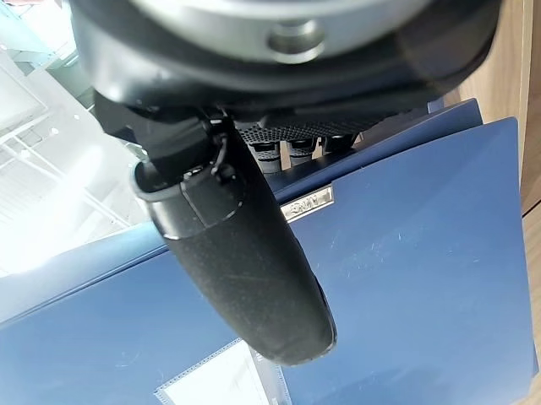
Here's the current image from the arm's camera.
Query: What depth would a depth sensor at the camera report for point (207, 101)? Tell me briefly.
Result: 5.5 cm, roughly.
Query: depth check: point (357, 16) beyond point (204, 292)? Answer yes or no.
Result: No.
Query: Estimate the distance between the camera and point (315, 209). Answer in a sentence.
Result: The depth is 12.1 cm.
Query: Can you tell me which is farther away, point (343, 56) or point (401, 224)? Answer in a sentence.
Result: Point (401, 224) is the farther one.
Query: I'm wondering how far point (401, 224) is from point (357, 16). Tell me briefly.
Result: Just about 11.9 cm.
Query: Would you say point (262, 214) sits under 3 cm away from the camera? Answer yes or no.
Result: No.
